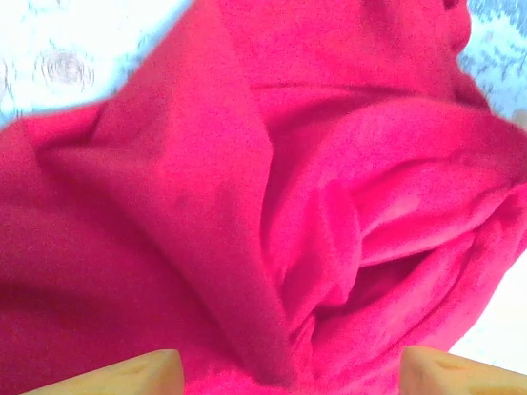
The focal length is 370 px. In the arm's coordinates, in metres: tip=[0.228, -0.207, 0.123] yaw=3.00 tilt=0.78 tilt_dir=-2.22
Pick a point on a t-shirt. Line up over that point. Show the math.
T-shirt: pixel (262, 219)
Where the gripper would land: (245, 350)
Offset right in the picture ≈ 0.012 m
Offset up in the picture ≈ 0.050 m
Picture right, in the arm's axes = (cos(yaw), sin(yaw)) = (cos(3.00), sin(3.00)) = (-0.990, 0.141)
Picture up, in the arm's axes = (-sin(yaw), cos(yaw)) = (-0.141, -0.990)
Move = offset right × picture right + offset up × picture up = 0.012 × (-0.990, 0.141) + 0.050 × (-0.141, -0.990) = (-0.019, -0.048) m
Goal = tip + move = (0.228, -0.207) + (-0.019, -0.048) = (0.209, -0.255) m
Distance to move = √((-0.019)² + (-0.048)²) = 0.052 m
Lined up before the move (within 0.02 m)? 0.052 ≥ 0.02, so no
